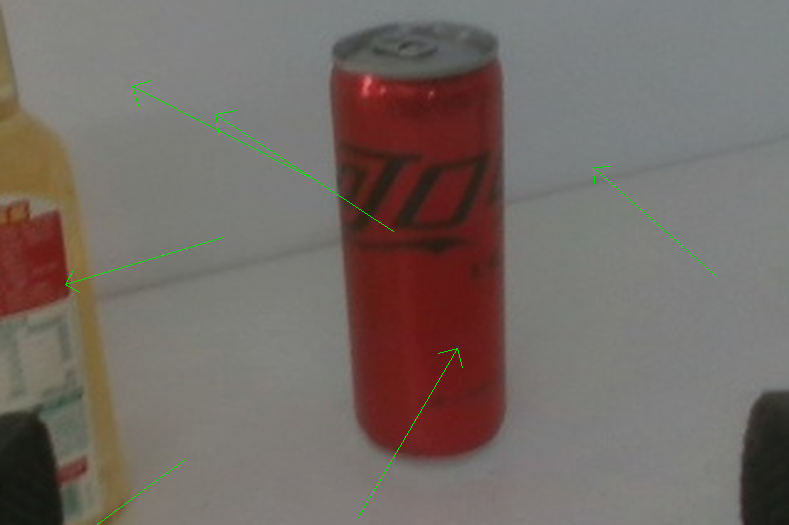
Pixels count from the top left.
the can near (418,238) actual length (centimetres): 15.3
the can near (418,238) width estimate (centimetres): 5.3
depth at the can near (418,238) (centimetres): 35.8
